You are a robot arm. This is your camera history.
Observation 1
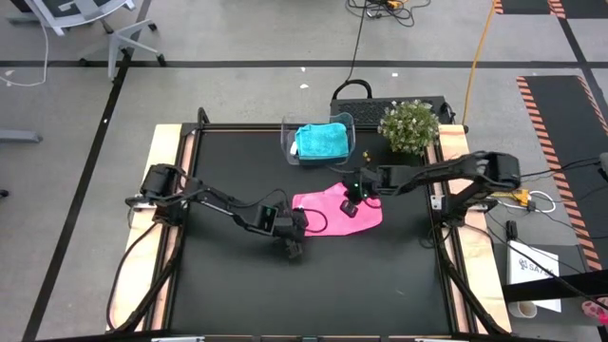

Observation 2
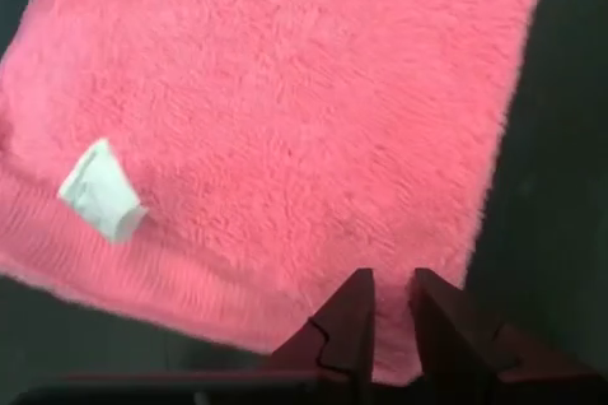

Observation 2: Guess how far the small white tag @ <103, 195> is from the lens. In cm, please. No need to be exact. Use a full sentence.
Seen from the camera, the small white tag @ <103, 195> lies at a depth of 12 centimetres.

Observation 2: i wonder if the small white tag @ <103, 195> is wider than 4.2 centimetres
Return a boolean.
False

